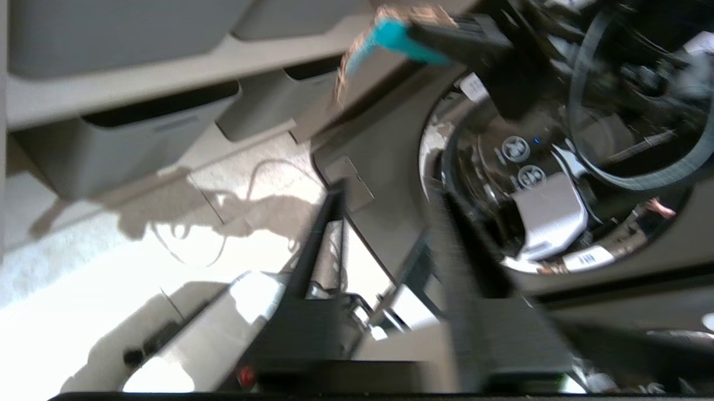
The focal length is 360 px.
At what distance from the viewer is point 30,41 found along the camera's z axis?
0.290m

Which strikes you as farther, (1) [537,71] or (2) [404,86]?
(2) [404,86]

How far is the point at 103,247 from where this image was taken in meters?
0.727

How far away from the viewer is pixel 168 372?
1.632ft

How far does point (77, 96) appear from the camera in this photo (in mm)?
371

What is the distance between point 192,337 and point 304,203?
615 millimetres

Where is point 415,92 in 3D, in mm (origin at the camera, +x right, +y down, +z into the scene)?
(143, -273, 869)

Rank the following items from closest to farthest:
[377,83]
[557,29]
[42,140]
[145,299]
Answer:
[557,29] < [42,140] < [145,299] < [377,83]

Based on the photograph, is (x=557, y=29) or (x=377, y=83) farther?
(x=377, y=83)

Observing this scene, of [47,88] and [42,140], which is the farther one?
[42,140]

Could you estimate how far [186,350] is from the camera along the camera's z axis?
522mm

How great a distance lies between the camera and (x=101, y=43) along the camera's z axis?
339 mm

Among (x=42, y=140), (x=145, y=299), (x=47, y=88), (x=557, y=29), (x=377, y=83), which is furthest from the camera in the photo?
(x=377, y=83)

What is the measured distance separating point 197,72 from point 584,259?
838 mm

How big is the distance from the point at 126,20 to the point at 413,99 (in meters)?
0.651

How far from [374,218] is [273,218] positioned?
298 mm

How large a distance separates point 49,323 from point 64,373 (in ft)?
0.294

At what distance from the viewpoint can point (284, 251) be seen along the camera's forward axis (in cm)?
99.8

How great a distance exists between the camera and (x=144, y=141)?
58.4 centimetres

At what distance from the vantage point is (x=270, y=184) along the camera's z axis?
1.054m

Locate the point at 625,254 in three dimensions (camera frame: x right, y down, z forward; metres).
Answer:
(0.579, 0.105, 0.768)

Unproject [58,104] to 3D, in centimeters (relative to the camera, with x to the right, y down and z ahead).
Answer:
(-29.4, -10.1, 35.7)

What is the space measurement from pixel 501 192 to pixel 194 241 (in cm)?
73.2
